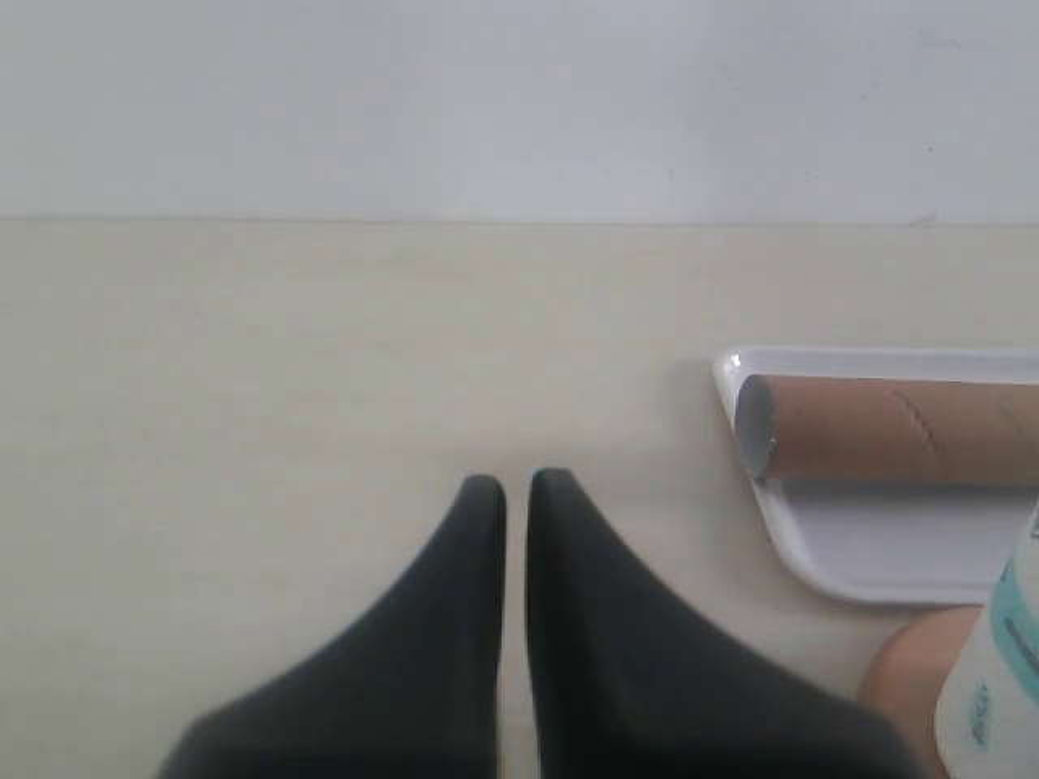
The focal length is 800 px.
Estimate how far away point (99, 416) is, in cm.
44.9
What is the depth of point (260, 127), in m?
0.634
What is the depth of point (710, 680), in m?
0.064
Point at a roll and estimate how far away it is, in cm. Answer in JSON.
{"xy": [896, 430], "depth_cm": 37.5}
